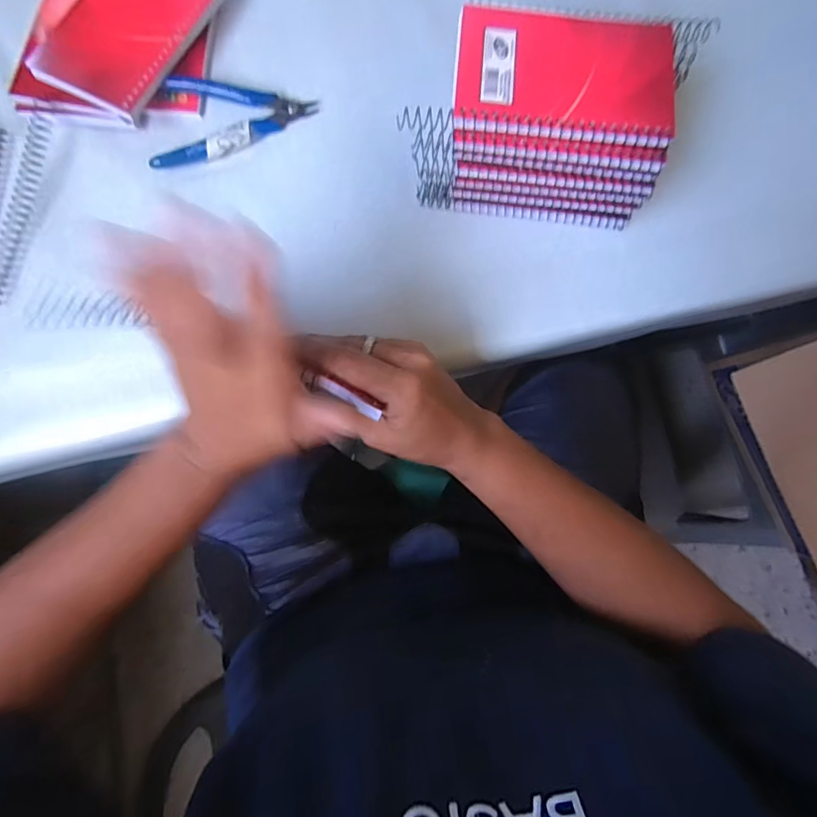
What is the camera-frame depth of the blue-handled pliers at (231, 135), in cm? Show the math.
Edges: (163, 89), (318, 104)
Real size across the view ≈ 11.8 cm
Size in pixels = √((318 − 163)² + (104 − 89)²) = 156 px
Focal length ≈ 480 px
Depth = focal length × real size ÷ size in pixels = 480 × 11.8 ÷ 156 = 36.3 cm
